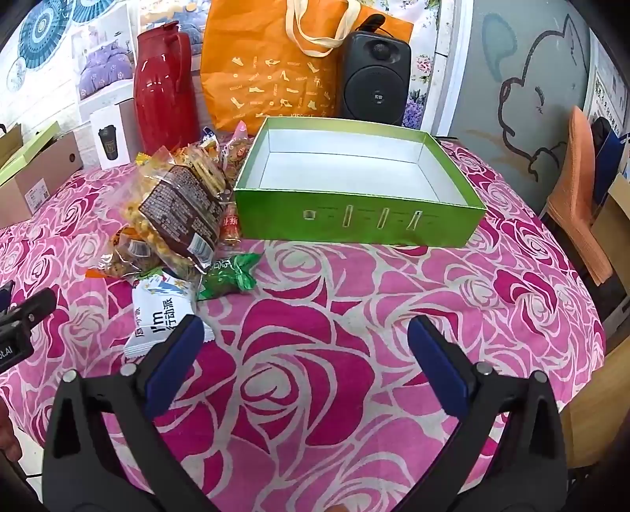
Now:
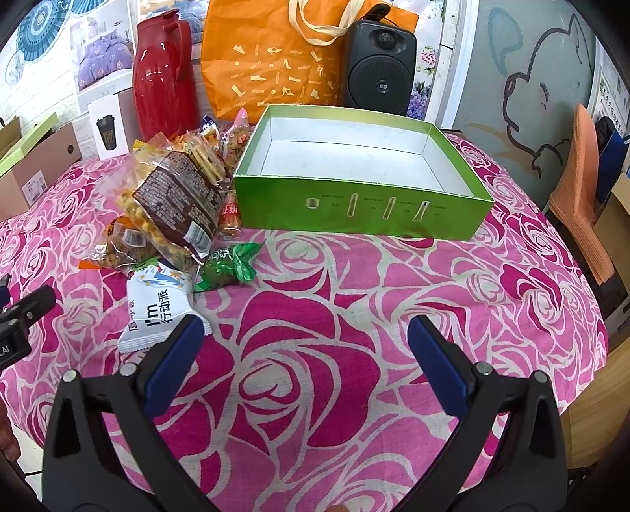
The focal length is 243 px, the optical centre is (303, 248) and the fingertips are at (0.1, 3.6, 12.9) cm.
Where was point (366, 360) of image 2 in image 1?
[361, 364]
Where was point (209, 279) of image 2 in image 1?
[211, 288]
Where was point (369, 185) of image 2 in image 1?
[363, 197]
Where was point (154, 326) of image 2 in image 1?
[159, 332]
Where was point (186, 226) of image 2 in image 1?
[189, 237]
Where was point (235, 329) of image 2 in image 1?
[236, 335]
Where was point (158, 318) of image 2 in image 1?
[163, 324]
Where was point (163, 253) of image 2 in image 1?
[167, 263]
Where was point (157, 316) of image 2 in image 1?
[162, 323]
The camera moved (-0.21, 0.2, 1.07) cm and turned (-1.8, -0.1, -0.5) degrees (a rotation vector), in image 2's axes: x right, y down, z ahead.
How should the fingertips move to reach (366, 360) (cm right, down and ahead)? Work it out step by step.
In image 1: (361, 364)
Lens distortion: too large to triangulate
Estimated depth ~ 15.7 cm
Right of the camera ~ 4.5 cm
Down from the camera ~ 8.1 cm
From the fingertips = (right, down, depth) - fingertips = (4.5, 8.1, 15.7) - (0.1, 3.6, 12.9) = (4.4, 4.5, 2.8) cm
Is that point where the fingertips would close? no
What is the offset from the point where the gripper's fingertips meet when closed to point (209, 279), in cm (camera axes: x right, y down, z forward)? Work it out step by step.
In image 1: (211, 288)
Lens distortion: small
Without the rotation = (211, 288) rotated by (1.8, 0.1, 0.5) degrees = (212, 279)
Disparity in x = 212 - 209 = 3 px, too small to triangulate
Estimated depth ~ 18.8 cm
Right of the camera ~ -7.8 cm
Down from the camera ~ 2.6 cm
From the fingertips = (right, down, depth) - fingertips = (-7.8, 2.6, 18.8) - (0.1, 3.6, 12.9) = (-7.9, -1.0, 5.9) cm
Is that point where the fingertips would close? no
